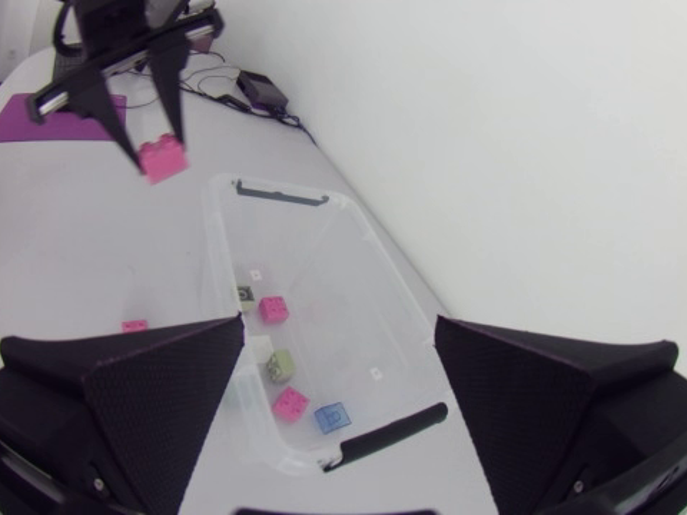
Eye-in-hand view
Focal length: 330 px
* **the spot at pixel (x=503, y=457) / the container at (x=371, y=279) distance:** 12.2 inches
